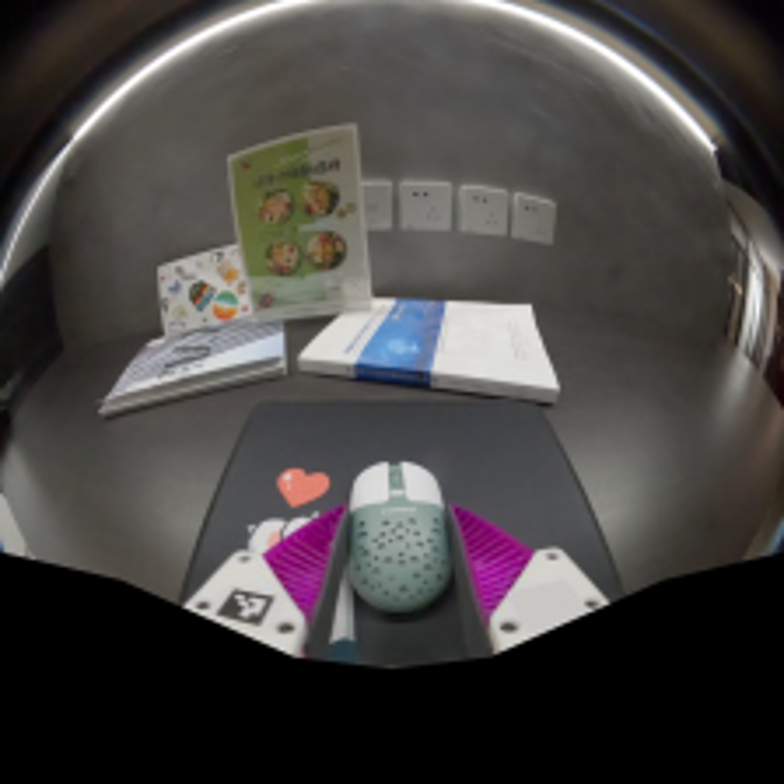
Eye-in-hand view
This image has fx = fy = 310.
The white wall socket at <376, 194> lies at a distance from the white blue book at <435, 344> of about 280 mm.
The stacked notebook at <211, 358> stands 22 mm high.
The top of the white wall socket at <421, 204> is 222 mm above the table.
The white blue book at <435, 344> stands 32 mm high.
